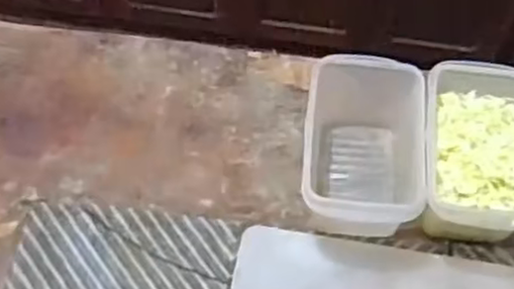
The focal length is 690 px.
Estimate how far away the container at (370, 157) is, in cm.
65.1
